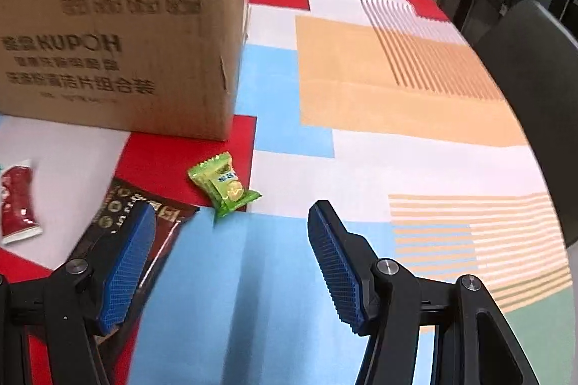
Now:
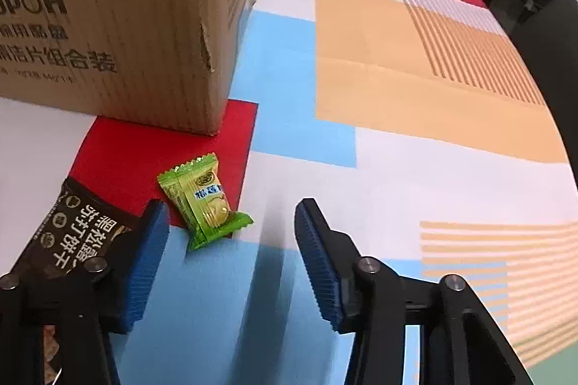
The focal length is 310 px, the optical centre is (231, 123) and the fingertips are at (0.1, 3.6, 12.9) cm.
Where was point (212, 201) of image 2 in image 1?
[231, 182]
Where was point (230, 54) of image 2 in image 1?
[235, 80]
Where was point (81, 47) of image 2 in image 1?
[129, 76]
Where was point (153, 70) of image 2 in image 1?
[183, 93]
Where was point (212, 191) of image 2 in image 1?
[230, 176]
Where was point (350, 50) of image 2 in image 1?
[326, 71]
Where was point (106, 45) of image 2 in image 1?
[150, 75]
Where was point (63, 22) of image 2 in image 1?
[117, 57]
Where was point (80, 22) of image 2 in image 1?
[131, 58]
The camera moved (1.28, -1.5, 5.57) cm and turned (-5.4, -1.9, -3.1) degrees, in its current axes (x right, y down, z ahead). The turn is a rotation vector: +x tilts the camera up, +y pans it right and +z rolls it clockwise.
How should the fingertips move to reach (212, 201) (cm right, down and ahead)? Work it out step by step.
Same point in image 1: (231, 182)
Lens distortion: small
Without the rotation = (231, 182) rotated by (5.4, 1.9, 3.1) degrees = (239, 152)
Shift in y = 152 − 201 = -49 px
Pixels from centre = 152 − 123 = 29 px
Depth = (focal length × move down − pixels from centre × move ahead) ÷ shift = (310 × (-1.5) − 29 × 5.57) ÷ (-49) = (-465 − 161.53) ÷ (-49) = -626.53 ÷ (-49) = 12.8 cm
Right of the camera = (x − centre x) × depth ÷ focal length = (212 − 231) × 12.8 ÷ 310 = -0.8 cm
Down from the camera = (y − centre y) × depth ÷ focal length = (201 − 123) × 12.8 ÷ 310 = 3.2 cm
From the fingertips = (right, down, depth) − fingertips = (-0.8, 3.2, 12.8) − (0.1, 3.6, 12.9) = (-0.9, -0.4, -0.1) cm
Would the fingertips close on that exact spot? yes
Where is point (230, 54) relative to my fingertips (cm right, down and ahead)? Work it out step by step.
Same point in image 1: (235, 80)
Lens distortion: small
Without the rotation = (235, 80) rotated by (5.4, 1.9, 3.1) degrees = (249, 50)
Shift in x = 249 − 230 = 19 px
Pixels from centre = 249 − 231 = 18 px
Depth = (focal length × move right − pixels from centre × move ahead) ÷ shift = (310 × 1.28 − 18 × 5.57) ÷ 19 = (396.8 − 100.26) ÷ 19 = 296.54 ÷ 19 = 15.6 cm
Right of the camera = (x − centre x) × depth ÷ focal length = (230 − 231) × 15.6 ÷ 310 = -0.1 cm
Down from the camera = (y − centre y) × depth ÷ focal length = (54 − 123) × 15.6 ÷ 310 = -3.5 cm
From the fingertips = (right, down, depth) − fingertips = (-0.1, -3.5, 15.6) − (0.1, 3.6, 12.9) = (-0.2, -7.1, 2.7) cm
Would the fingertips close on that exact spot? no
